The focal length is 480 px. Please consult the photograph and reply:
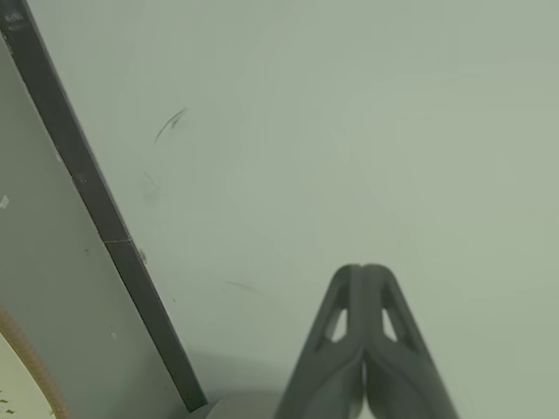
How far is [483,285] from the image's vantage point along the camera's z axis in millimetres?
623

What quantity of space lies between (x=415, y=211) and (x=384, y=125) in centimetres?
12.2

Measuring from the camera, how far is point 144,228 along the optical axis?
73.6cm

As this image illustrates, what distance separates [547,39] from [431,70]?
12.7 centimetres

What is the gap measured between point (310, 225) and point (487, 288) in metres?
0.257

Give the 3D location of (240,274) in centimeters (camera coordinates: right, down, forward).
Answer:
(-5.5, 9.7, 73.0)

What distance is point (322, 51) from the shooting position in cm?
55.0

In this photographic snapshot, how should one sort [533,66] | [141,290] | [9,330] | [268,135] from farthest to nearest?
[141,290]
[268,135]
[533,66]
[9,330]

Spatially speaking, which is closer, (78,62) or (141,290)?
(78,62)

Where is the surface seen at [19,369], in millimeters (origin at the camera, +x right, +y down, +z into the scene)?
(-212, 133, 437)

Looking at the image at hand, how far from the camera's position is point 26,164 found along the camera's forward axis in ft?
2.142

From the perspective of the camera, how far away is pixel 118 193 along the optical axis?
2.359ft

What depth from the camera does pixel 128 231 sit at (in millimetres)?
747

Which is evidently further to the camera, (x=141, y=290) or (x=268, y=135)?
(x=141, y=290)

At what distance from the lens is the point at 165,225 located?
72.4 cm

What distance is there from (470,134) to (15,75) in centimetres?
56.0

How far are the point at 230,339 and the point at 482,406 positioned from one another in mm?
414

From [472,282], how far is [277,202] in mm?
287

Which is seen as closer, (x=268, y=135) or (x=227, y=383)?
(x=268, y=135)

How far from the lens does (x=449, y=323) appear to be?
665 mm

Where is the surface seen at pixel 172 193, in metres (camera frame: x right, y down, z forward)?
(-0.142, -0.021, 0.695)

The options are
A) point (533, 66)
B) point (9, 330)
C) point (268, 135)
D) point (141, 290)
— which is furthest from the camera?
point (141, 290)

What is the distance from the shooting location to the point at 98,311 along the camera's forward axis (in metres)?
0.743
